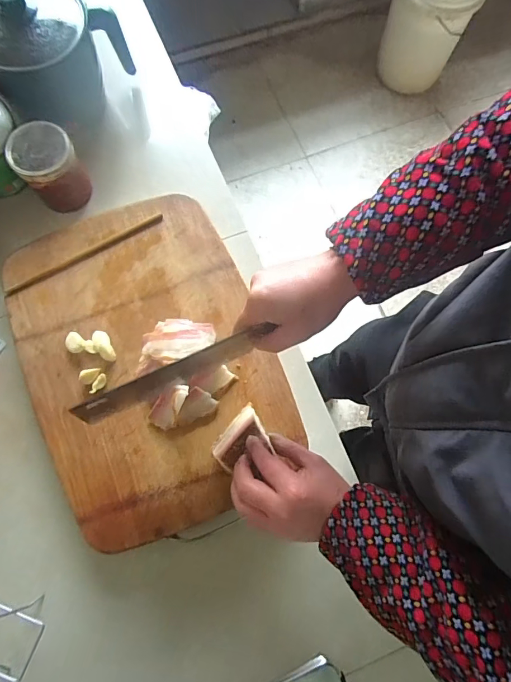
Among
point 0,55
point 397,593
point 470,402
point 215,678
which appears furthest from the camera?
point 0,55

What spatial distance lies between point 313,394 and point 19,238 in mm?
494

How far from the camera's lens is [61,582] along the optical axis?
47.9cm

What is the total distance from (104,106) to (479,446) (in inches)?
27.27

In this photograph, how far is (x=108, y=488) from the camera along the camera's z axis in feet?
1.528

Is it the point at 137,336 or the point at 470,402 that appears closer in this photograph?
the point at 470,402

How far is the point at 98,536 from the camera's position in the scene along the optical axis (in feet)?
1.475

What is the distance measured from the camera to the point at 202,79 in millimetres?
1581

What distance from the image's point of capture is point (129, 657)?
1.505 feet

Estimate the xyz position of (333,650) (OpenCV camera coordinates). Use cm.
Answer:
(9.2, 36.9, 45.7)

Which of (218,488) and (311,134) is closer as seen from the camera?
(218,488)

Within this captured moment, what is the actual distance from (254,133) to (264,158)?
0.110m

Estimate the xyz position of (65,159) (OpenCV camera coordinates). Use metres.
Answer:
(-0.250, -0.236, 0.532)

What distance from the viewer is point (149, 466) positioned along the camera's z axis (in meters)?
0.475

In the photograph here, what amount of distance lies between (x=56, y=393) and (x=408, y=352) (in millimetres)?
413

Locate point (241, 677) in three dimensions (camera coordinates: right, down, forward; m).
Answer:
(-0.017, 0.393, 0.445)

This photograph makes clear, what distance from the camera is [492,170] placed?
304 mm

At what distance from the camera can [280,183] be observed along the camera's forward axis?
149.1cm

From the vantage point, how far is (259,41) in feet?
5.376

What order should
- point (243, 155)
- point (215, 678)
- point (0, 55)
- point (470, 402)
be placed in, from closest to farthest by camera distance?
point (470, 402) < point (215, 678) < point (0, 55) < point (243, 155)

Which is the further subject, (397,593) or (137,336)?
(137,336)

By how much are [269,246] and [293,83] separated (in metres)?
0.694

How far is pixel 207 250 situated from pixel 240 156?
3.611ft
